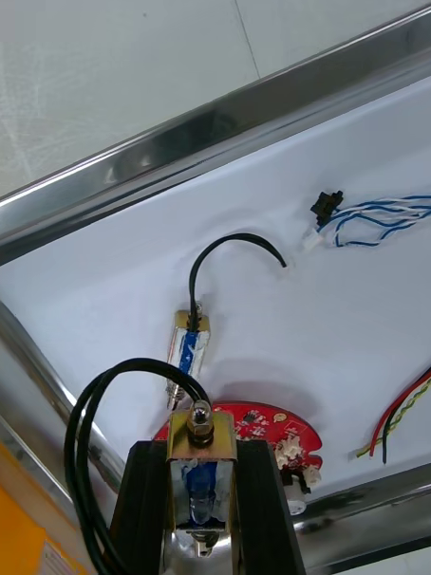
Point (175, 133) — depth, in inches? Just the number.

4.5

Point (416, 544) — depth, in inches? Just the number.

8.4

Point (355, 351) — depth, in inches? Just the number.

7.4

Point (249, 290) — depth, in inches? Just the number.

6.7

